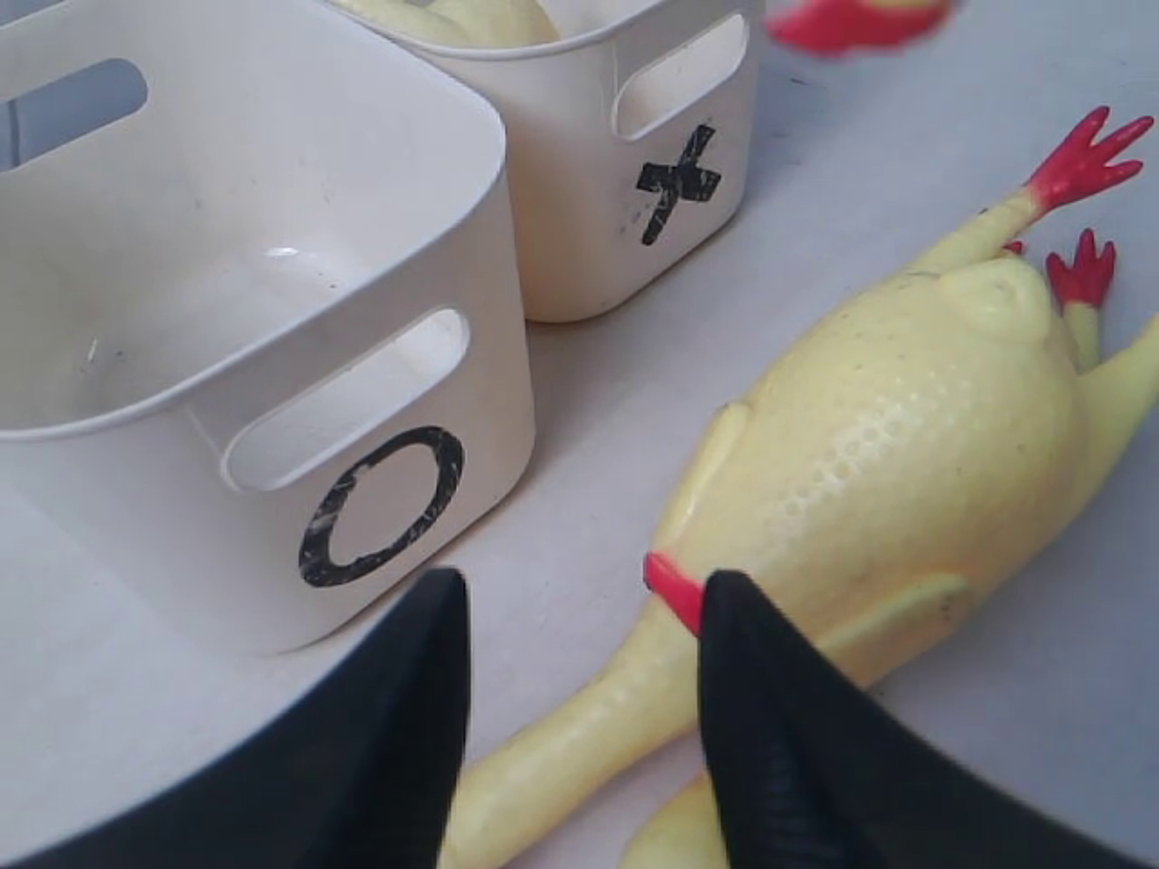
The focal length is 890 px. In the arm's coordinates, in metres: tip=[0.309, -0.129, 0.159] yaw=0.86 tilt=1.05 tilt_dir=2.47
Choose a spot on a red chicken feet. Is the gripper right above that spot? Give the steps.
Red chicken feet: at (1076, 172)
Going straight down, the gripper lands: below the image
Error right in the image ≈ 0.159 m
Error up in the image ≈ 0.195 m
Image right, in the arm's axes = (cos(yaw), sin(yaw)) = (cos(0.86), sin(0.86)) = (0.652, 0.758)
Image up, in the arm's axes = (-sin(yaw), cos(yaw)) = (-0.758, 0.652)
Move = error right · image right + error up · image up = 0.159 · (0.652, 0.758) + 0.195 · (-0.758, 0.652) = (-0.044, 0.248) m
Goal = tip + move = (0.309, -0.129) + (-0.044, 0.248) = (0.265, 0.119) m
Length of the move = √((-0.044)² + 0.248²) = 0.252 m
Lined up (within 0.02 m)? 0.252 ≥ 0.02, so no
